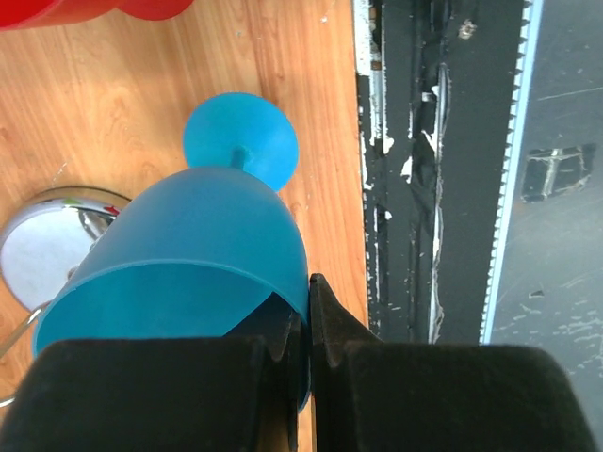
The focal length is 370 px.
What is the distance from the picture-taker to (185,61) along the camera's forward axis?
25.2cm

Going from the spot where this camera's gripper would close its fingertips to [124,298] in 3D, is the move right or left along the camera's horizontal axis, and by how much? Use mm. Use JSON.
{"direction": "left", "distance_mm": 69}

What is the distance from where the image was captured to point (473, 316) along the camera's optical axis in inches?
14.77

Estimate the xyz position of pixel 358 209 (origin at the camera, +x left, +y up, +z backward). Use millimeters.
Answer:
(-43, 17, -314)

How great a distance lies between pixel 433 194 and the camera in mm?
309

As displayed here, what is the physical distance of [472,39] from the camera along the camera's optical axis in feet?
0.828

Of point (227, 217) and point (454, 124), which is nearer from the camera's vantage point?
point (227, 217)

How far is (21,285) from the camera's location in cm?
30.6

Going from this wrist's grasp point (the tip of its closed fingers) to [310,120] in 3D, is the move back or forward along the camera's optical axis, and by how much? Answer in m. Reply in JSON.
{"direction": "forward", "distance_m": 0.127}

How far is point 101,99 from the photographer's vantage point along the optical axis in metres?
0.260

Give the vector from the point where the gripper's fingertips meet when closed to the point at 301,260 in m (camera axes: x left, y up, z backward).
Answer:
(0.001, 0.008, 0.024)

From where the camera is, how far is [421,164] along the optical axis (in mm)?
297

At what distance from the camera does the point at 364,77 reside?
0.265 metres

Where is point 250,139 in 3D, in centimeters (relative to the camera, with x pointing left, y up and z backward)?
(3.6, 5.6, -23.1)

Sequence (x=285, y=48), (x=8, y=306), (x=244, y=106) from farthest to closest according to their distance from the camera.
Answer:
1. (x=8, y=306)
2. (x=285, y=48)
3. (x=244, y=106)

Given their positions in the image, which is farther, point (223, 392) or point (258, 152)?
point (258, 152)

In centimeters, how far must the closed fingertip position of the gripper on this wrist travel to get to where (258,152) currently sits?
11.3

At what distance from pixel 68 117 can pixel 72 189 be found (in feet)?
0.182

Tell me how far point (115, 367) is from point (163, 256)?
0.061m

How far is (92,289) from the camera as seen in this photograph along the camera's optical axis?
12.3 cm

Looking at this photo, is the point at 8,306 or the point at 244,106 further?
the point at 8,306

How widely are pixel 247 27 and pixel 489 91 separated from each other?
18.0cm

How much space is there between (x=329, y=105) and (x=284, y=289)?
20.4cm

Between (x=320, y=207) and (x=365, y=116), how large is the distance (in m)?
0.081

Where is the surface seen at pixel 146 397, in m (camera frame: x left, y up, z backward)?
(0.014, -0.014, -0.031)

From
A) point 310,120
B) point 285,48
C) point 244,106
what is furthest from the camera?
point 310,120

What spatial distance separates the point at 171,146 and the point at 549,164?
12.00 inches
